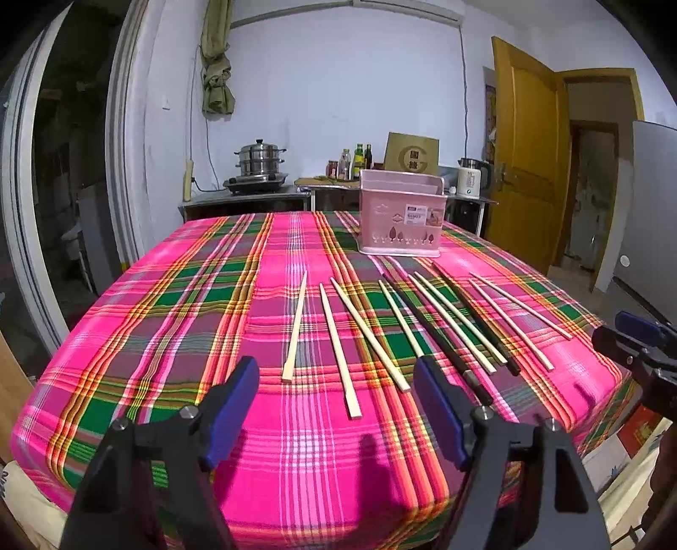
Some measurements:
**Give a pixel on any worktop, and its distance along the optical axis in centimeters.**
column 296, row 444, 14.1 cm

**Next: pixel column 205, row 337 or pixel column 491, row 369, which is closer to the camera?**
pixel column 491, row 369

